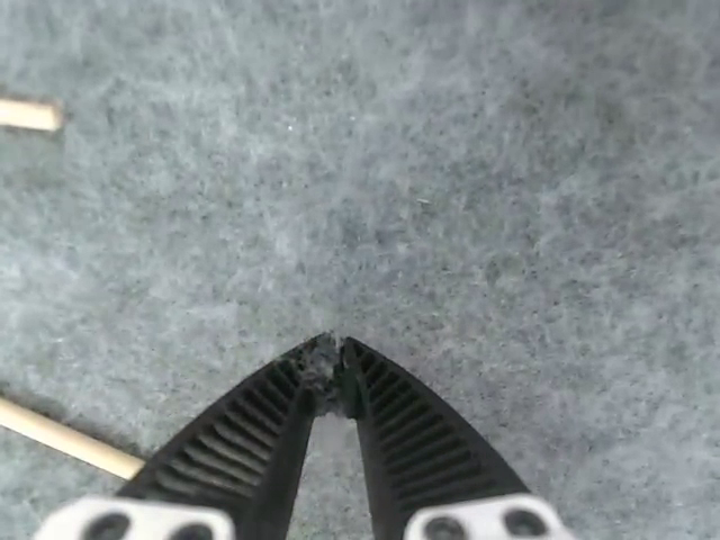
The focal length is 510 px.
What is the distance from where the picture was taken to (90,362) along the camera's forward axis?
13.5 centimetres

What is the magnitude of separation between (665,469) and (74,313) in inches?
6.69

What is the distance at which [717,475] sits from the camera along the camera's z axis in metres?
0.15

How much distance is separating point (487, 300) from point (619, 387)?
0.151ft

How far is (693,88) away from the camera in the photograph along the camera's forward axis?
0.12 m

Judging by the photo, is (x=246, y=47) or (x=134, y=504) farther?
(x=246, y=47)

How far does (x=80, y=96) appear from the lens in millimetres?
121

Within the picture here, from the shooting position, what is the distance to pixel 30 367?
134 millimetres

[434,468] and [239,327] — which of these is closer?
[434,468]

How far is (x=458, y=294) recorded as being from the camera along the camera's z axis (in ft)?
0.44

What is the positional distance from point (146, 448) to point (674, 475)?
0.497 feet

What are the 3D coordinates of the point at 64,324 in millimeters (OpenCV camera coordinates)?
(-75, 15, 132)

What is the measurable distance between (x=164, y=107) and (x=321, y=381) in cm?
7.5

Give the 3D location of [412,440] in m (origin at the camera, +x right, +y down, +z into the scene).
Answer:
(0.011, 0.033, 0.097)

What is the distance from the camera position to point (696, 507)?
0.15 meters

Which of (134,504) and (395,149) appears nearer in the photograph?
(134,504)

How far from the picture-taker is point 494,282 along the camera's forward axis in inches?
5.29
